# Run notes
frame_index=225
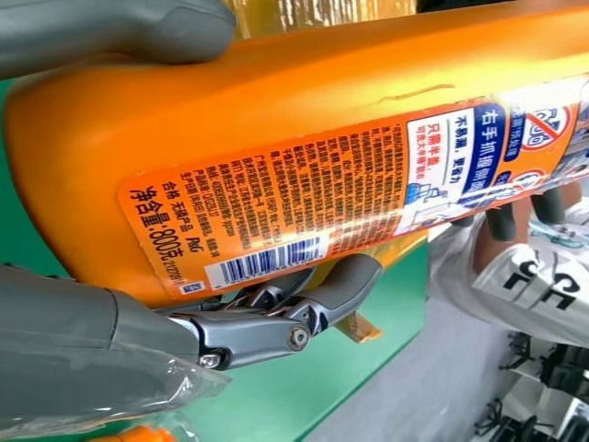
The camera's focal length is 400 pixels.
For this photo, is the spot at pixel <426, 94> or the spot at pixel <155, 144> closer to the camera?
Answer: The spot at pixel <155, 144>, it seems.
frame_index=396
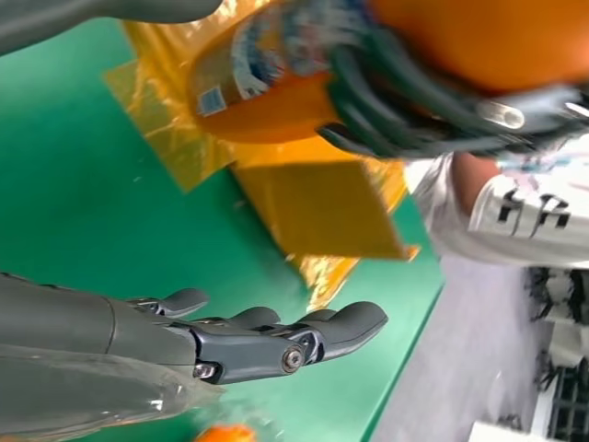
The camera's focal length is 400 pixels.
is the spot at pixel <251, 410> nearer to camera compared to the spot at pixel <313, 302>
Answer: Yes.
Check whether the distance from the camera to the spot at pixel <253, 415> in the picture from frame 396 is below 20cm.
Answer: No.
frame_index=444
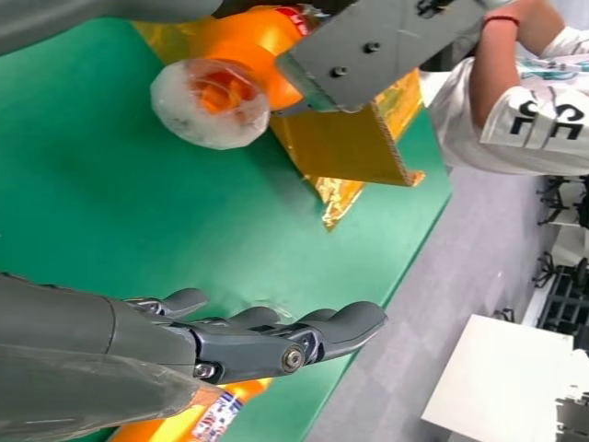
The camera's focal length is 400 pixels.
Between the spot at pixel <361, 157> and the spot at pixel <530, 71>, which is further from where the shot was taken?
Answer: Farther: the spot at pixel <530, 71>
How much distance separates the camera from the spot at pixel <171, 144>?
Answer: The camera is 34cm from the spot at pixel <171, 144>.
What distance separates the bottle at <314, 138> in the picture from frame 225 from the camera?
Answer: Close to 11cm.
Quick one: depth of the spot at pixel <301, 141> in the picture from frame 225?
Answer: That's 11cm.
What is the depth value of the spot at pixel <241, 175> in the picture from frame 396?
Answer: It's about 38cm away.
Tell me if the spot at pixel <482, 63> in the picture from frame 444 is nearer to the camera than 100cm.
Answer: Yes.
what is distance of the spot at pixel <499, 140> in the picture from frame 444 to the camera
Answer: The depth is 83cm.
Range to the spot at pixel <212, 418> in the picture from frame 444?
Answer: Depth: 34cm.
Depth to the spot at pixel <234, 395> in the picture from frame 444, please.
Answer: The depth is 36cm.
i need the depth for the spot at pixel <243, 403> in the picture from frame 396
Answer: Maybe 38cm.
